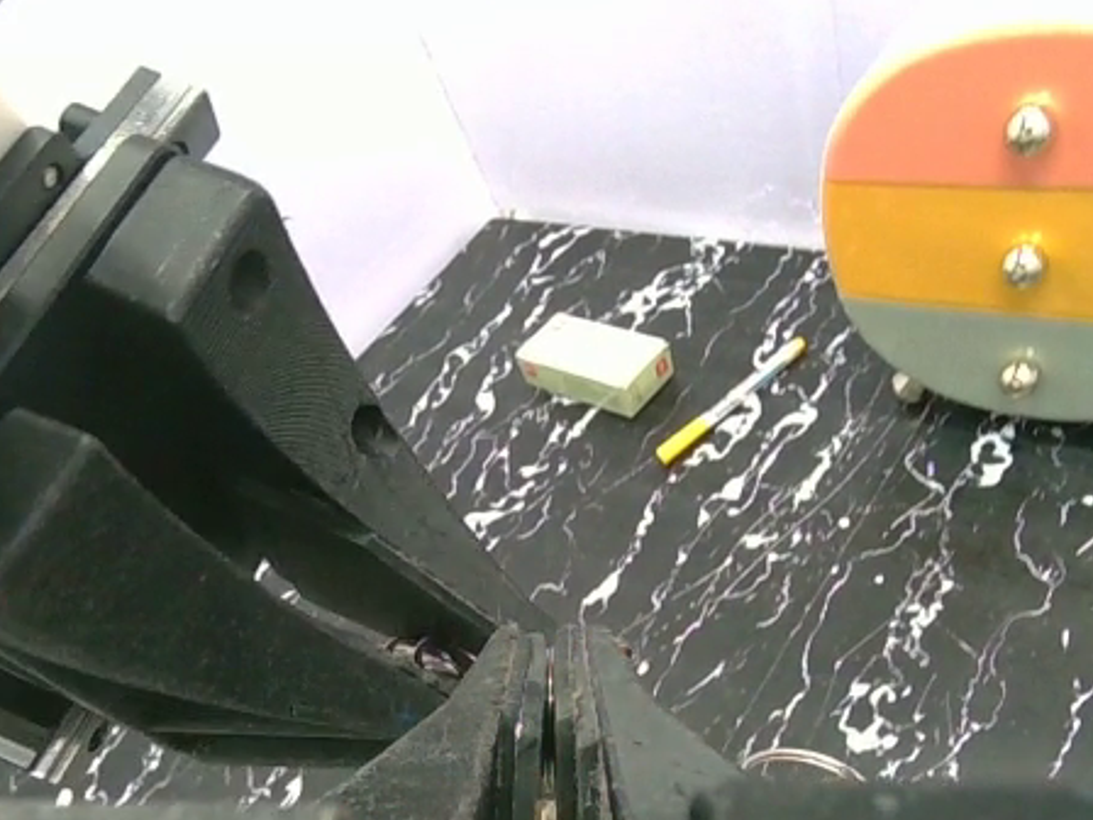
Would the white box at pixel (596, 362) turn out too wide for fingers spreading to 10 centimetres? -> no
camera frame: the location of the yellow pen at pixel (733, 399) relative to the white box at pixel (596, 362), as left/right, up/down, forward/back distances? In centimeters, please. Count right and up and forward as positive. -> [+9.7, -3.1, -2.7]
